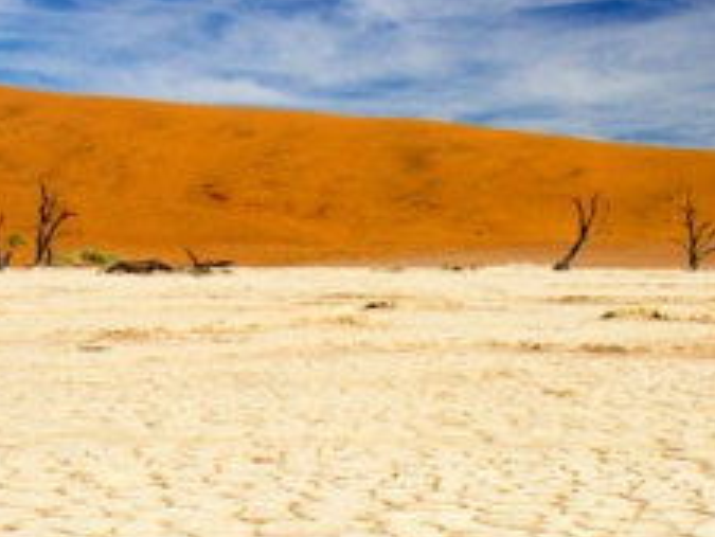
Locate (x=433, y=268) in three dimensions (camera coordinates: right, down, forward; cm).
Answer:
(180, 1, 2769)

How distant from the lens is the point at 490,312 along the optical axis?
1445 cm

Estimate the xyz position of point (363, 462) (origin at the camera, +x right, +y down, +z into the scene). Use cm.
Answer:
(3, 87, 535)

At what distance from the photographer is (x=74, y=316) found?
557 inches

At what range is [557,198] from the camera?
152 feet

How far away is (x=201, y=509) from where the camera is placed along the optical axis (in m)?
4.44

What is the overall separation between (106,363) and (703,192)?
139ft

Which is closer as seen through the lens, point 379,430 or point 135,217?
point 379,430

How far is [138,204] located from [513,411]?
36588mm

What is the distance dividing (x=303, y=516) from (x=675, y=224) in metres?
41.1

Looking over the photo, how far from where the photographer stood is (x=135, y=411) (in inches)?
277

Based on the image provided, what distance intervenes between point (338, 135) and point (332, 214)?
38.1 feet

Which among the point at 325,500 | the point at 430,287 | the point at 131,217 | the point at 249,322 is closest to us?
the point at 325,500

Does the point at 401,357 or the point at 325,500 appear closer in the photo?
the point at 325,500

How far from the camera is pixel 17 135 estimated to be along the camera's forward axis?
49.6 meters

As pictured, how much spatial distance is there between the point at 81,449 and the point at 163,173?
4126 centimetres

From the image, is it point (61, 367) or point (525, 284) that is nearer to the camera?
point (61, 367)

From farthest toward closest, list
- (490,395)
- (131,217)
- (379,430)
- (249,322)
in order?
(131,217)
(249,322)
(490,395)
(379,430)

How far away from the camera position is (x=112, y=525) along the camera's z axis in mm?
4204

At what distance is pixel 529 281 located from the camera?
20.9m

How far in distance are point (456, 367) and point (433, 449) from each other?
11.6 feet

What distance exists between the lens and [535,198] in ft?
150

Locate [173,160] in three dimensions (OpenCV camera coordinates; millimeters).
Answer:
(-7024, -4142, 47967)
